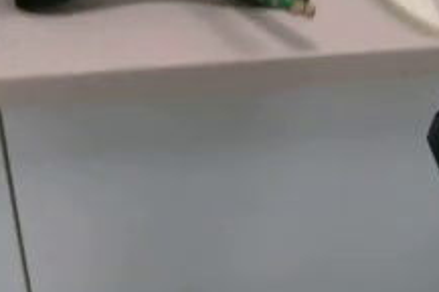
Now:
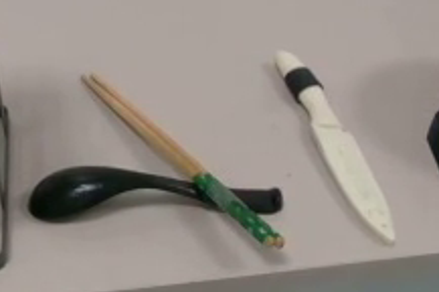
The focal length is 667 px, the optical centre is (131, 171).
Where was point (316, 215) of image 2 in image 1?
[348, 11]
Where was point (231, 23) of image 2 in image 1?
out of view
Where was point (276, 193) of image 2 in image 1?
out of view
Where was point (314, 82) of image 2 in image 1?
out of view
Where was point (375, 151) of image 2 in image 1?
out of view
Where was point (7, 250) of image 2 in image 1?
out of view
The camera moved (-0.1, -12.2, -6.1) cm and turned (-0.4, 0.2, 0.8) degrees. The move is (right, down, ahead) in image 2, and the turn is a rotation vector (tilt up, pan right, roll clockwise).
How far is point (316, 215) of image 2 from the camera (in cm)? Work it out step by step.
Match in image 1: (348, 11)
Lens distortion: small
Corrected for the turn = (348, 11) rotated by (0.4, -0.2, -0.8) degrees = (344, 3)
Shift in y = 3 - 215 = -212 px
Pixels from centre = 3 - 171 = -168 px
Depth = (focal length * move down - pixels from centre * move ahead) / shift = (667 * (-12.2) - (-168) * (-6.1)) / (-212) = (-8137.4 - 1024.8) / (-212) = -9162.2 / (-212) = 43.2 cm
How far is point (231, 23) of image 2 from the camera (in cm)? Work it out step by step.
Match in image 1: out of view, so can't triangulate
Depth by eye ≈ 61.1 cm
